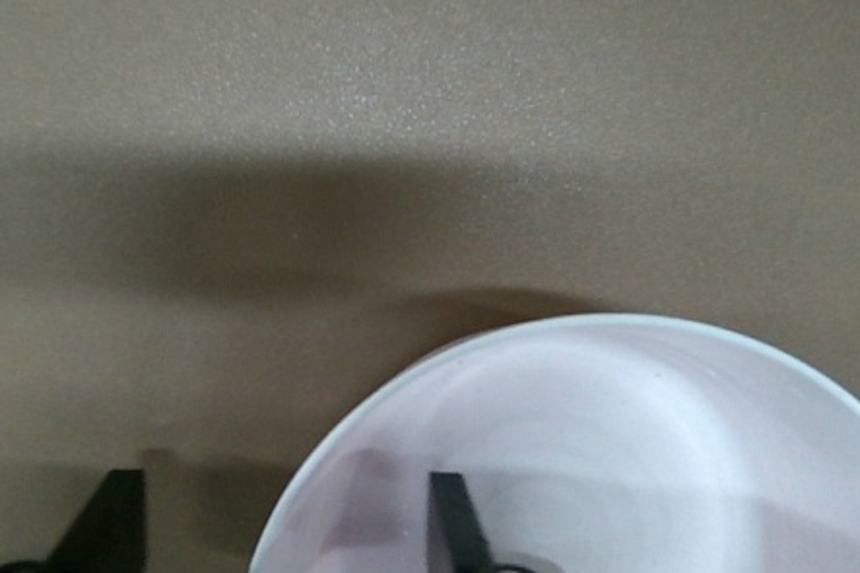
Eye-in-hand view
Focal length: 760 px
Work out how far the gripper fingertips are from the bowl seen at (639, 505). Measure in cm. Round it.
Answer: About 7 cm
